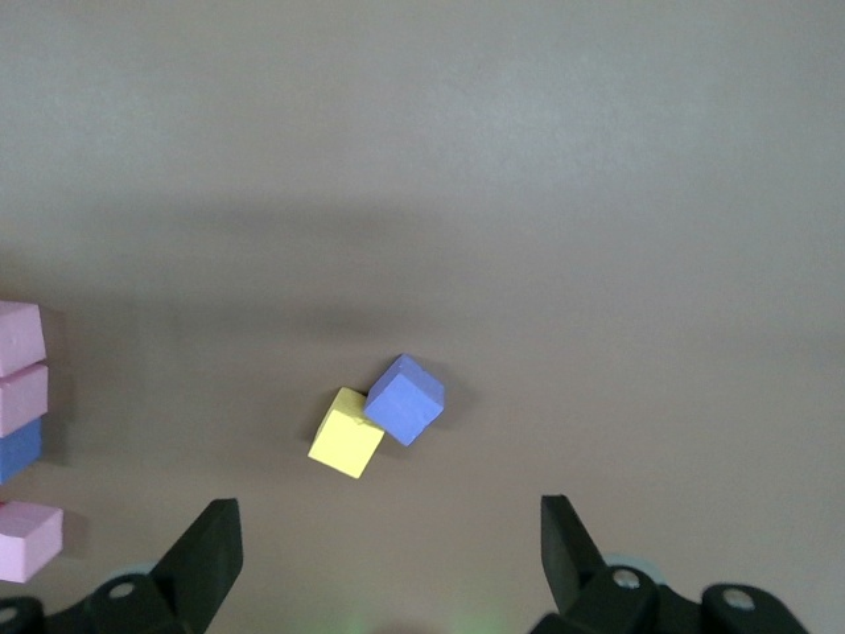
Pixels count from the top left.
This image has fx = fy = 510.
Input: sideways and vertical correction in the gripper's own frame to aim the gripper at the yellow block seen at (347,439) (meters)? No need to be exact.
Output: 0.07m left, 0.11m down
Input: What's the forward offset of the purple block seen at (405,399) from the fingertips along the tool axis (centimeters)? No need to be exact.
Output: Approx. 34cm
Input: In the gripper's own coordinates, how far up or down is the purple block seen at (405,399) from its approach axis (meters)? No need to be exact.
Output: 0.06m down
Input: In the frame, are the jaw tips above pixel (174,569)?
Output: Yes
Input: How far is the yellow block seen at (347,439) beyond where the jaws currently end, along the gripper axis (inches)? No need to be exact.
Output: Approx. 14in
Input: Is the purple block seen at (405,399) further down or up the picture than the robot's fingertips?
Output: Up
